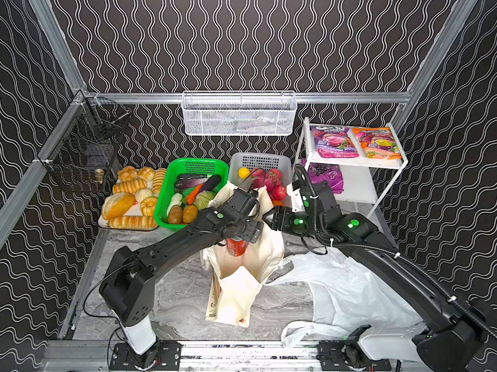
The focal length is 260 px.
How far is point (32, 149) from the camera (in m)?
0.719
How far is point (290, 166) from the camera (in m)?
1.125
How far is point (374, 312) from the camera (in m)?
0.800
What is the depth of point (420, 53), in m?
0.844
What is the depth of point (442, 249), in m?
0.806
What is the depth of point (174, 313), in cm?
84.3
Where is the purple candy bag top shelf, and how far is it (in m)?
(332, 142), 0.810 m
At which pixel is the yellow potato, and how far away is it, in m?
(189, 211), 1.022 m
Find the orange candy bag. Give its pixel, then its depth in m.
(378, 143), 0.813 m
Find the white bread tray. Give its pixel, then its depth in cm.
(135, 211), 110.3 cm
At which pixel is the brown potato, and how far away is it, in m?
(175, 212), 0.983 m
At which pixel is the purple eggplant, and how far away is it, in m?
(212, 182), 1.158 m
